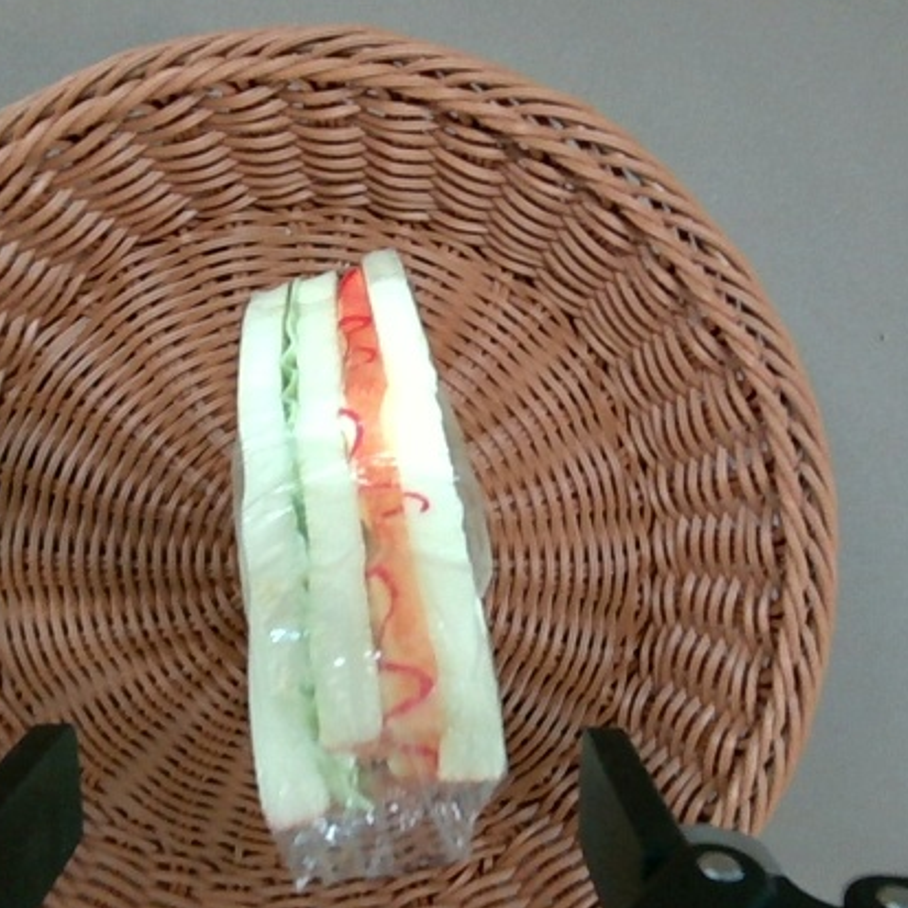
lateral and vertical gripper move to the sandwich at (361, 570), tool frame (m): 0.005 to the right; 0.032 up
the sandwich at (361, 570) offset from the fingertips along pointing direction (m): 0.006
